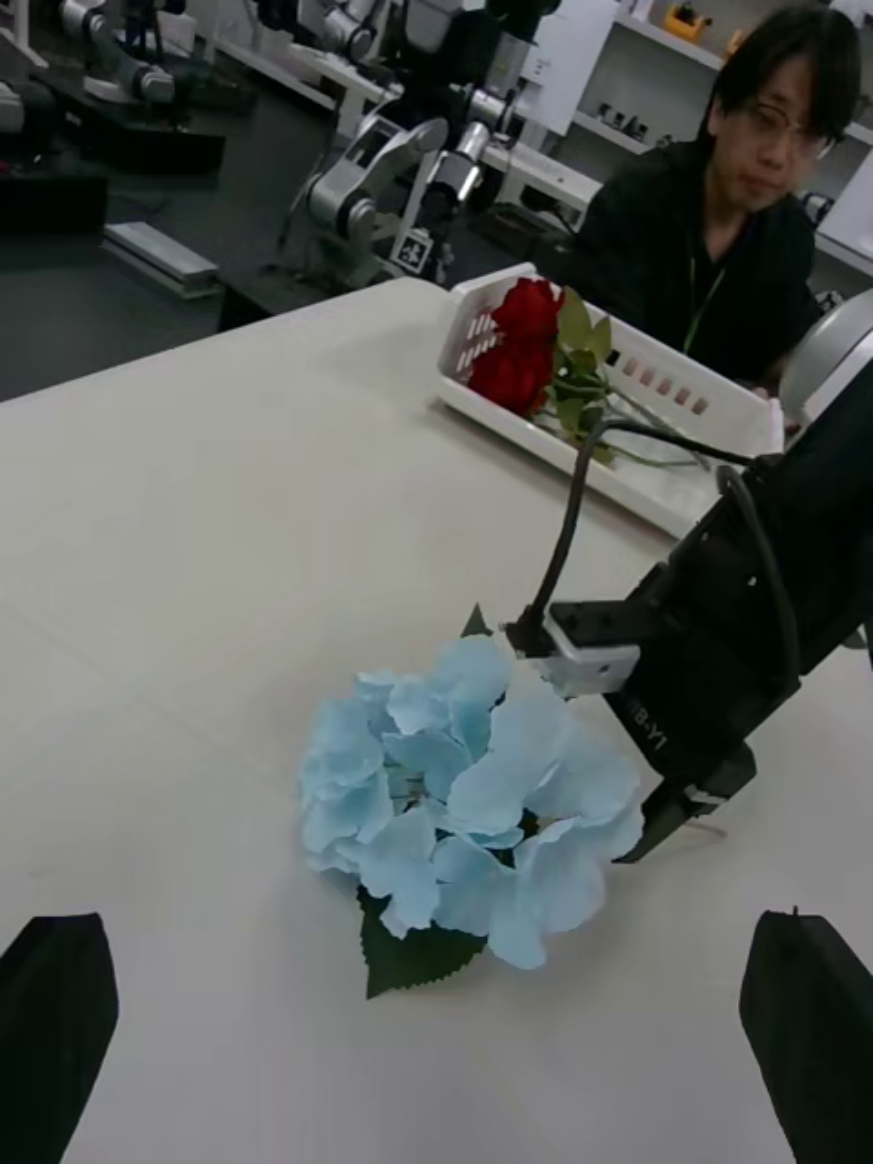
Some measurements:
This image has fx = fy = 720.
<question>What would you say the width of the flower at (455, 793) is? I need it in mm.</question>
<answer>137 millimeters wide.</answer>
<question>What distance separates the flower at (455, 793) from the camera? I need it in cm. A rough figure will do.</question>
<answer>Its depth is about 27 centimeters.</answer>
